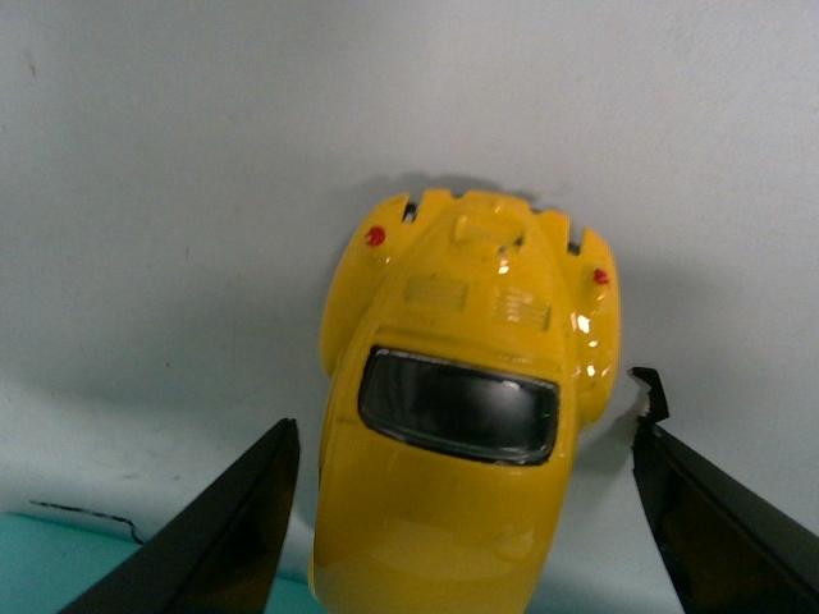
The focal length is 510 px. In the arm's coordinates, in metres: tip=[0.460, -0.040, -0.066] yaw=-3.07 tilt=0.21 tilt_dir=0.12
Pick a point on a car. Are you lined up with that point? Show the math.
Car: pixel (466, 296)
Where the gripper would land: (453, 421)
Error right in the picture ≈ 0.001 m
Error up in the picture ≈ 0.036 m
Picture right, in the arm's axes = (cos(yaw), sin(yaw)) = (cos(-3.07), sin(-3.07)) = (-0.997, -0.072)
Picture up, in the arm's axes = (-sin(yaw), cos(yaw)) = (0.072, -0.997)
Move = error right × picture right + error up × picture up = 0.001 × (-0.997, -0.072) + 0.036 × (0.072, -0.997) = (0.002, -0.036) m
Target = tip + move = (0.460, -0.040) + (0.002, -0.036) = (0.462, -0.076) m
Length of the move = √(0.002² + (-0.036)²) = 0.036 m
Lined up (within 0.02 m)? 0.036 ≥ 0.02, so no
